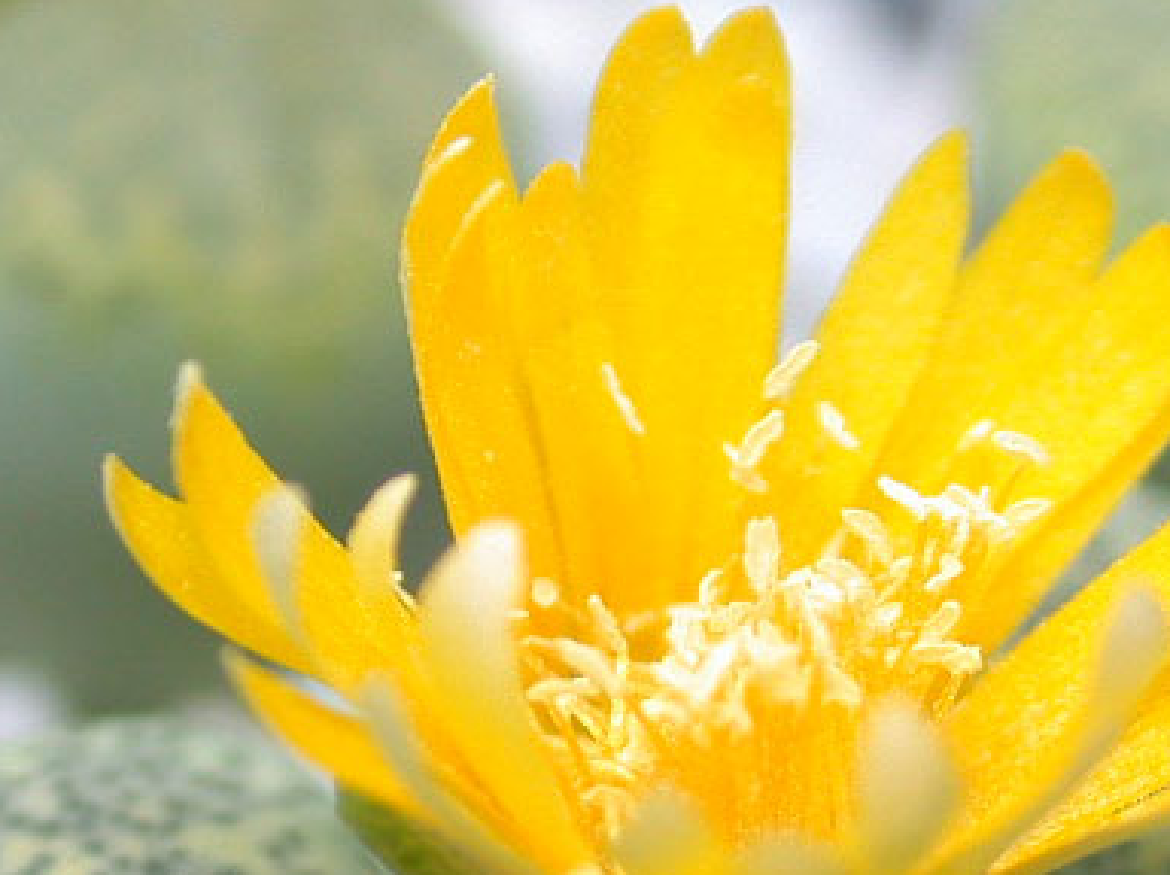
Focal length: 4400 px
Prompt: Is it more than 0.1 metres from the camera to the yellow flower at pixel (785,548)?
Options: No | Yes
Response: No

